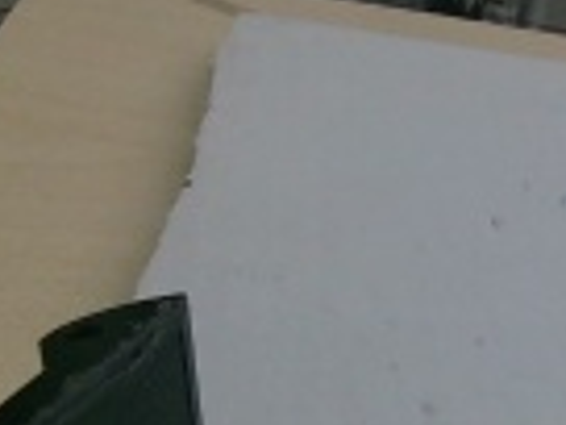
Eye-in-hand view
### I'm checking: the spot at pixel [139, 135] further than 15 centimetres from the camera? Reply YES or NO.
YES.

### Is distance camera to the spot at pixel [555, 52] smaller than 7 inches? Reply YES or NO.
NO.

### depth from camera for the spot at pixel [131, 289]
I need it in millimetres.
283 millimetres.

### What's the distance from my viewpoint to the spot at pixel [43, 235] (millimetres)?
303 millimetres.

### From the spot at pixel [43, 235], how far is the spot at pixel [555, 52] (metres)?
0.264 metres.

